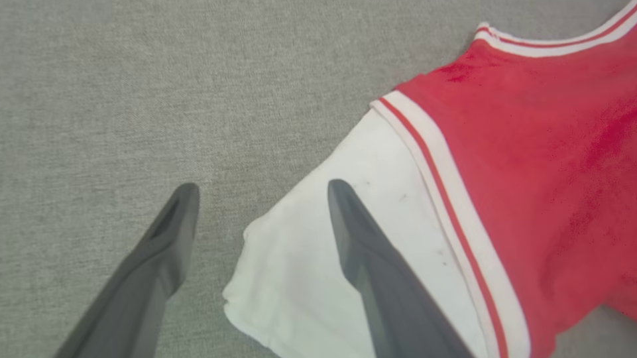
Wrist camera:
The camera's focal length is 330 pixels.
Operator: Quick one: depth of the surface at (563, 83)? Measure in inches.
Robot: The surface at (563, 83) sits about 8.4 in away.
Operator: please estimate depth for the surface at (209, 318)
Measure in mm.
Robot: I'd estimate 146 mm.
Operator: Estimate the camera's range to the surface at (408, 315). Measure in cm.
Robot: It's about 6.6 cm away.
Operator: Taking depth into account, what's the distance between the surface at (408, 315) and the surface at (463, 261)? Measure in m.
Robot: They're about 0.111 m apart.
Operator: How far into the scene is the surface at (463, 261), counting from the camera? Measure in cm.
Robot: I'd say 16.3 cm.
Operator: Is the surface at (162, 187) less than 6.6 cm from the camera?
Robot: no
